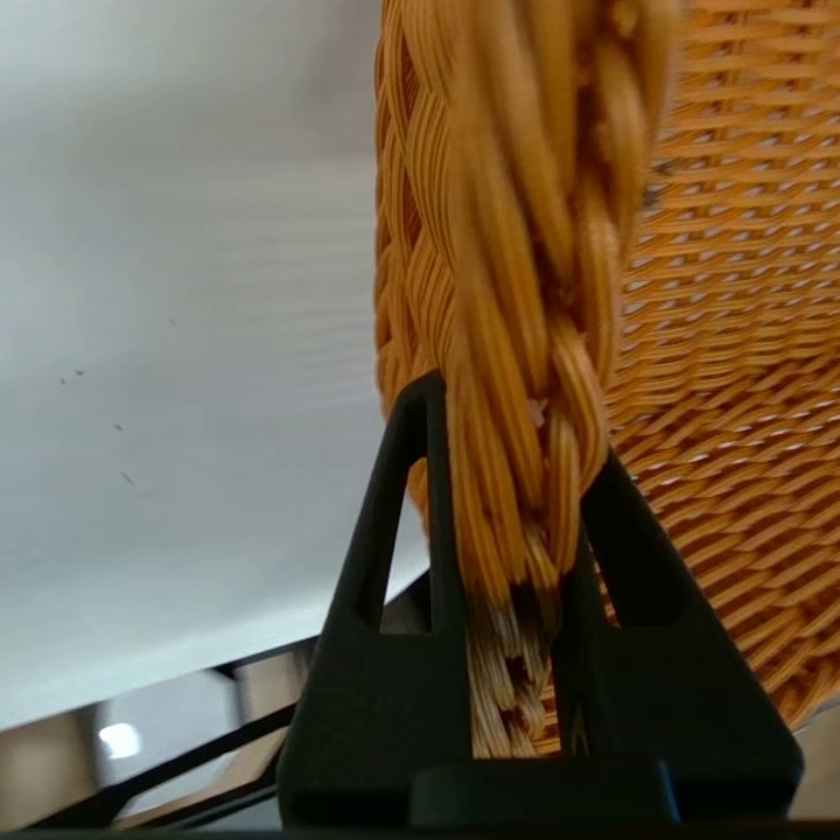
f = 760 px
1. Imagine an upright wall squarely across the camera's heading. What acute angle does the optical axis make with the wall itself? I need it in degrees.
37
